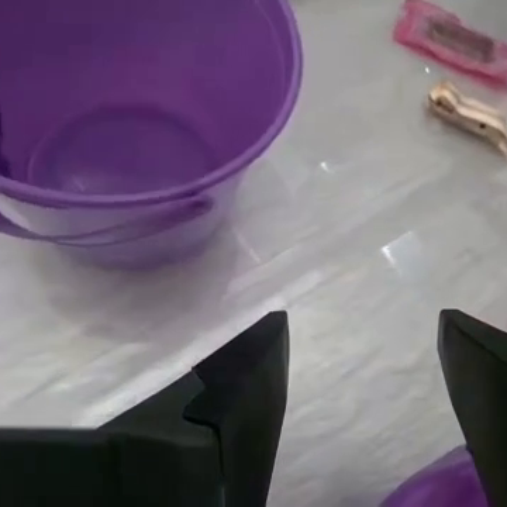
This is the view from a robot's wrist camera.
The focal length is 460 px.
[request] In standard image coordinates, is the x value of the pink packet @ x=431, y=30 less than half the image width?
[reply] no
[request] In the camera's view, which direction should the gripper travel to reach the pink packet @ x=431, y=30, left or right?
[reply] right
